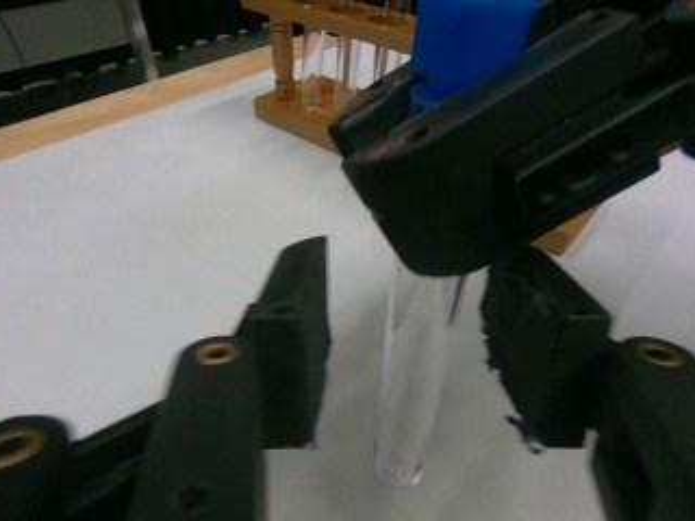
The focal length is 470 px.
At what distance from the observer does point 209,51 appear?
2.21m

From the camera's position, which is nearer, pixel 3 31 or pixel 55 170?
pixel 55 170

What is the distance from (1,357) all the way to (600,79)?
0.23 m

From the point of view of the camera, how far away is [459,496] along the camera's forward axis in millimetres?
156

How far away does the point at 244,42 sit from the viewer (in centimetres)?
229.7

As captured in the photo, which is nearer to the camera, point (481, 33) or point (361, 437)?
point (481, 33)

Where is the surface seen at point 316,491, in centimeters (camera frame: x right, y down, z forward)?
(-1.0, 7.8, 15.8)

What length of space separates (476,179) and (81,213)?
26.6cm

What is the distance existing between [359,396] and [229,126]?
0.24 meters

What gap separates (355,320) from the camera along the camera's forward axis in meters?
0.21

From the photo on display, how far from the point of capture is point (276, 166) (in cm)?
30.8

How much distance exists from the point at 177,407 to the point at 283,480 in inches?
4.49

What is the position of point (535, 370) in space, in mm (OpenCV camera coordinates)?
(31, 18, 77)

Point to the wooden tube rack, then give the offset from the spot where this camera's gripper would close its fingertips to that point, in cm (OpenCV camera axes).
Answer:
(283,53), offset (-5.8, -15.0, 21.2)

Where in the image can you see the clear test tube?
(415, 367)

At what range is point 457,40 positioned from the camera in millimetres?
65

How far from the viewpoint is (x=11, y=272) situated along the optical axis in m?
0.23

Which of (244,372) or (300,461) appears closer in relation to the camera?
(244,372)

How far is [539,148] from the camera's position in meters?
0.06
